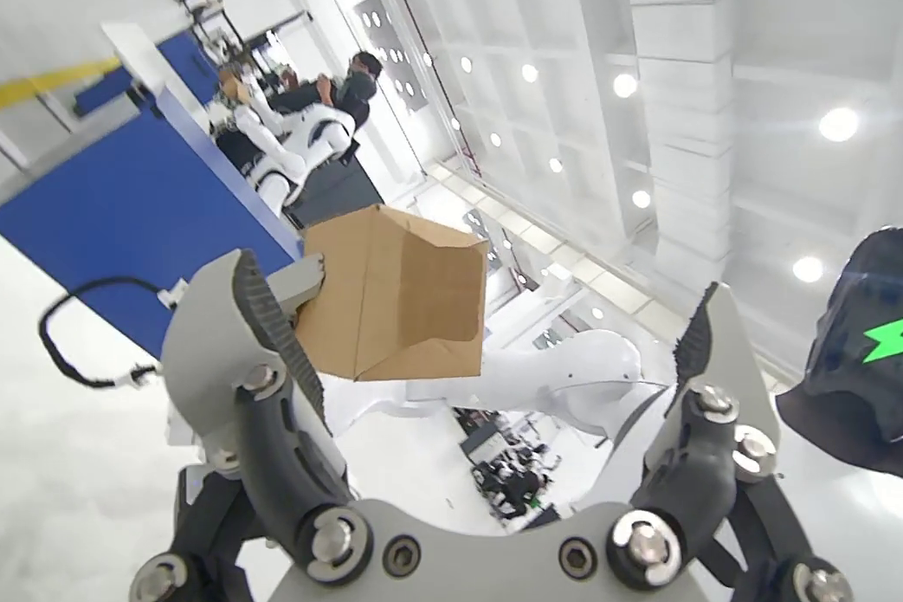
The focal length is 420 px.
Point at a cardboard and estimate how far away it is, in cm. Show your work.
Position in the image: (396, 307)
Edges: (386, 379), (396, 210)
Span in the image = √((396 − 386)² + (379 − 210)²) = 169 px
Real span ≈ 7.9 cm
Depth = focal length × real span / span in the image = 420 × 7.9 / 169 = 19.6 cm
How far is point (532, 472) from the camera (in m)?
6.116
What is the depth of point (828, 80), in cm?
355.7
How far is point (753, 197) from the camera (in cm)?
474.3
